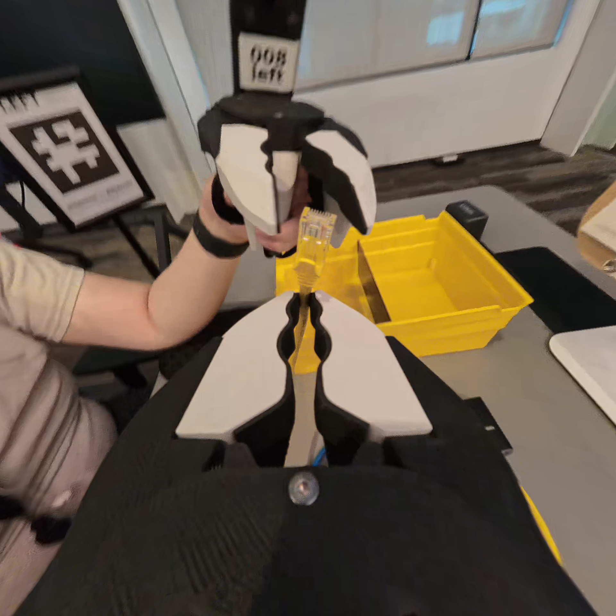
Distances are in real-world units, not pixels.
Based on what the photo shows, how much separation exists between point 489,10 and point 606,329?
3.07 metres

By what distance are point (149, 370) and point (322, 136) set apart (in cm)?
139.6

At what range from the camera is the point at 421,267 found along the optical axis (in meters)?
0.48

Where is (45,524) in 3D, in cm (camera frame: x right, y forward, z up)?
(-31.4, 30.8, -25.8)

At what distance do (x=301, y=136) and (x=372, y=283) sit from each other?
244 millimetres

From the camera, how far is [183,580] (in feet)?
0.13

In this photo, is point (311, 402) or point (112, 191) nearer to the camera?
point (311, 402)

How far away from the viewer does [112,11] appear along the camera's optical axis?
884 millimetres

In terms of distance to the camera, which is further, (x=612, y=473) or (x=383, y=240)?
(x=383, y=240)

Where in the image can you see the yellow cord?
[301, 320]

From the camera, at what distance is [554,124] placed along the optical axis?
246.8 centimetres

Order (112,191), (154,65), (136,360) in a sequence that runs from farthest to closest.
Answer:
1. (154,65)
2. (112,191)
3. (136,360)

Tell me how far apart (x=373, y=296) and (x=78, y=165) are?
0.82 m

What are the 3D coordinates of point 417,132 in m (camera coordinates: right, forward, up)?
(1.058, 2.503, 1.695)

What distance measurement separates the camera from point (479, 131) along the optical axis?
8.325 ft

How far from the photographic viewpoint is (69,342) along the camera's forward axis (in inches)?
13.80

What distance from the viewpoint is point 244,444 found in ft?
0.20

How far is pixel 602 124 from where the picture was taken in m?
2.36
